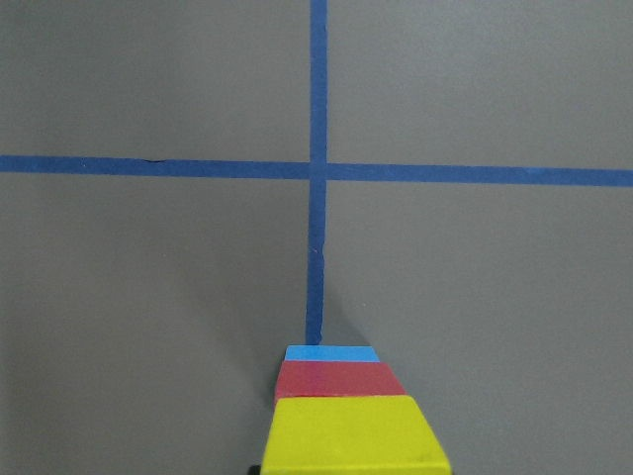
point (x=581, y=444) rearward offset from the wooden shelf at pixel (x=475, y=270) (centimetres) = wooden shelf not found
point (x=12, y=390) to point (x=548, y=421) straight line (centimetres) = 31.7
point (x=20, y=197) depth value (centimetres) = 26.8
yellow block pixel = (x=357, y=432)
